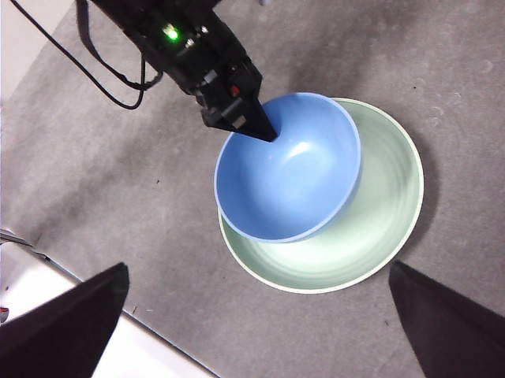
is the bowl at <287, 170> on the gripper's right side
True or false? True
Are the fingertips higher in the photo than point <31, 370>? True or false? True.
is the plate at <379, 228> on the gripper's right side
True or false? True
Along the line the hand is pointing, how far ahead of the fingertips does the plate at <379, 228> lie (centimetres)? It's 17.8 centimetres.
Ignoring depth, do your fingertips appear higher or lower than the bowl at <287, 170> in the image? In the image, the fingertips appear lower than the bowl at <287, 170>.
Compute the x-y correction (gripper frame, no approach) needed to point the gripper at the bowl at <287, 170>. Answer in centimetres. The sideways and vertical offset from the gripper's axis to the bowl at <287, 170> is 2.9 centimetres to the right and 4.1 centimetres down.
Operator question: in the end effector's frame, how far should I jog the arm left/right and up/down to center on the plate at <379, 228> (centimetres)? Move the gripper 10.6 centimetres to the right and 7.7 centimetres down.
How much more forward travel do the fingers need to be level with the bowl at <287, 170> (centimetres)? Roughly 23.6 centimetres ahead of the tips.
